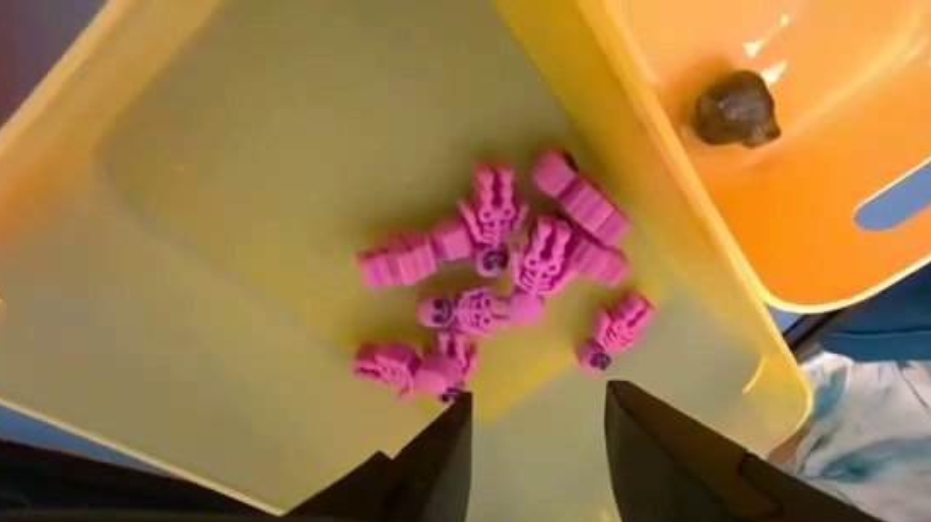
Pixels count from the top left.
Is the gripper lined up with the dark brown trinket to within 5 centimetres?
no
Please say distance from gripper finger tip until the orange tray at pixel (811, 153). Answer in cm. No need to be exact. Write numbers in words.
thirteen centimetres
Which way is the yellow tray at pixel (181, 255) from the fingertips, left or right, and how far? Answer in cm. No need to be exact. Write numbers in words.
ten centimetres left
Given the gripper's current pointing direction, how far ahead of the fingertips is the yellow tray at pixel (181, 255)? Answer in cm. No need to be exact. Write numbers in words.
six centimetres
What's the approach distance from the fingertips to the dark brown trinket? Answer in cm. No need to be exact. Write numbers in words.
seven centimetres
